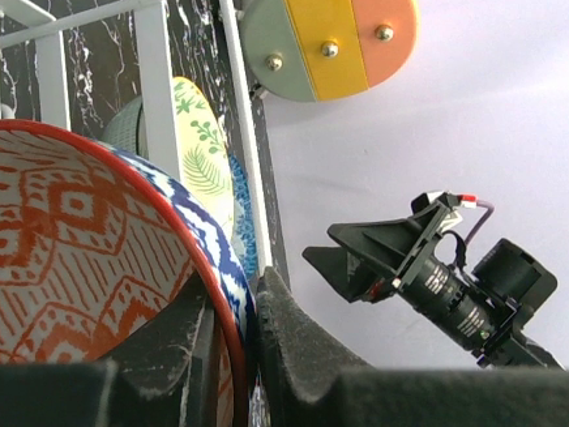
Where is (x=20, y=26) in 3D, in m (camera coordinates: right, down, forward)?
(-0.152, -0.108, 0.281)

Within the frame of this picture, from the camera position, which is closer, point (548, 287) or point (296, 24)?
point (548, 287)

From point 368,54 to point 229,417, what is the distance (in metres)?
0.67

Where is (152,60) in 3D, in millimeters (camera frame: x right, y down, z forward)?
(-55, -63, 209)

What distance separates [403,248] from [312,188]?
1.282 ft

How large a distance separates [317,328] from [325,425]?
5.4 cm

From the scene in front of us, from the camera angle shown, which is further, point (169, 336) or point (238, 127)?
point (238, 127)

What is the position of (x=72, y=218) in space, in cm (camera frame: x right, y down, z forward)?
(-6.7, 0.2, 15.8)

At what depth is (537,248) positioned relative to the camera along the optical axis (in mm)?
827

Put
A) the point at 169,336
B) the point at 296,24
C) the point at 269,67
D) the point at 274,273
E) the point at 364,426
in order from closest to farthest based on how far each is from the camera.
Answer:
the point at 364,426 < the point at 169,336 < the point at 274,273 < the point at 296,24 < the point at 269,67

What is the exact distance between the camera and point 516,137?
844 millimetres

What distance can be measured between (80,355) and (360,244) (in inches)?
15.19

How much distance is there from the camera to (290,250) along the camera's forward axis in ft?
2.98

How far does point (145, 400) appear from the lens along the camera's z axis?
0.04 meters

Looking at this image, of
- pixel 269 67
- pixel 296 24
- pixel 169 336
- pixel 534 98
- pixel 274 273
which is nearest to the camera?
pixel 169 336

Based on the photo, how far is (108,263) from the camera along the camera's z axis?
163 millimetres

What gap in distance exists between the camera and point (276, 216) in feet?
2.83

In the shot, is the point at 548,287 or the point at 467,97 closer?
the point at 548,287

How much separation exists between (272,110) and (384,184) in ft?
0.78

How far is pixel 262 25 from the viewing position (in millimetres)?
666

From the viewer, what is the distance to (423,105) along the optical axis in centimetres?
87.5

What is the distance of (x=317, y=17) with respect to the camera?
0.66 meters
